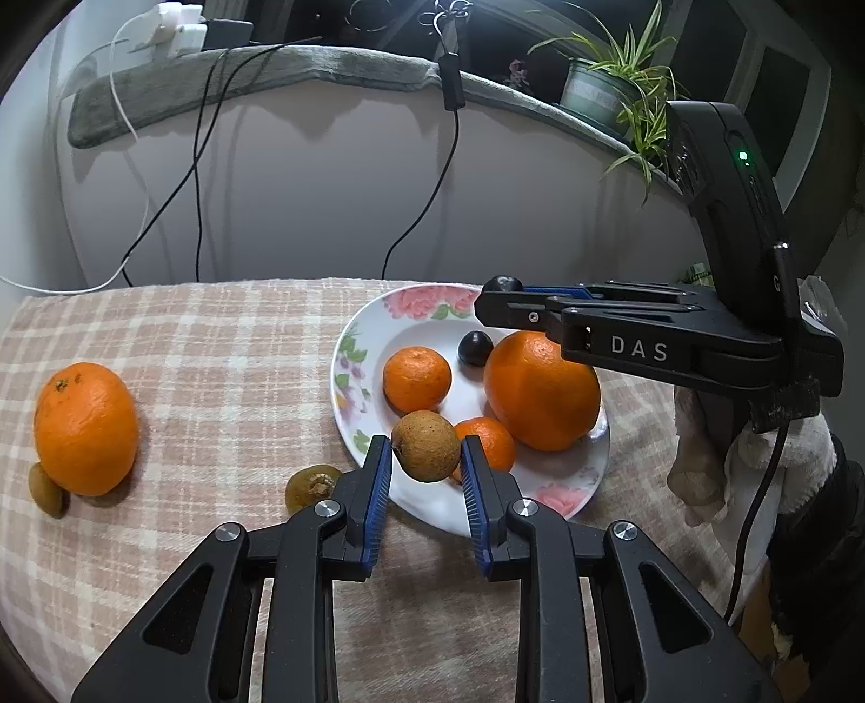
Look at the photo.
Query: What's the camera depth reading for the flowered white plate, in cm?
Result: 22.7
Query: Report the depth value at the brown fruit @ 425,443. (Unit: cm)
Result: 11.1
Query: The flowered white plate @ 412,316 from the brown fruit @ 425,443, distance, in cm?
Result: 13.0
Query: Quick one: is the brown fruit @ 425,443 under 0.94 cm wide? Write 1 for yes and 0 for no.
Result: 0
